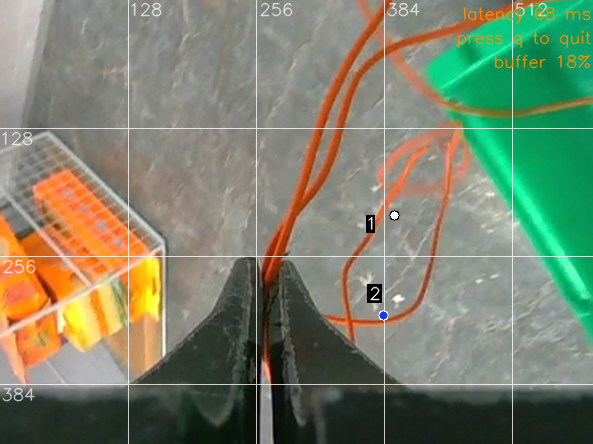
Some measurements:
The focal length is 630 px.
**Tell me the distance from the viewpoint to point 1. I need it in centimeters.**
35.3

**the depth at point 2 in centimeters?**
40.2

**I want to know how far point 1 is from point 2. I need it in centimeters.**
8.0

